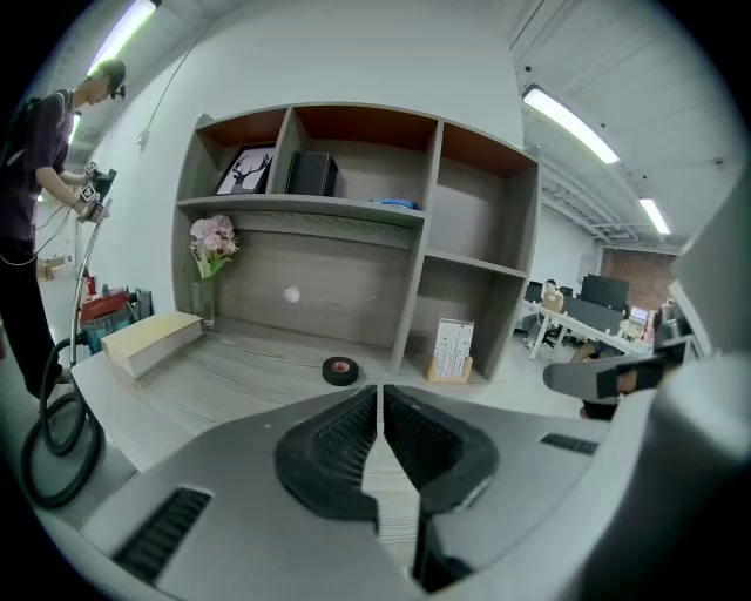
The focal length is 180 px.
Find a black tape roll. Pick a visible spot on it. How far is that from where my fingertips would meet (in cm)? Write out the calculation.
Where the fingertips would meet: pixel (389, 382), depth ≈ 11.0 cm
Black tape roll: pixel (340, 370), depth ≈ 34.1 cm
Ahead = object depth - fingertip depth = 34.1 - 11.0 = 23.1 cm
Right of the fingertips ≈ -8.2 cm
Down from the fingertips ≈ 8.8 cm
Distance = √(ahead² + right² + down²) = √(23.1² + (-8.2)² + 8.8²) = 26.0 cm
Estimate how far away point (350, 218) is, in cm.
40.2
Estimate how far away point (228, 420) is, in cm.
18.4
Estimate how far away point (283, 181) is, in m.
0.313
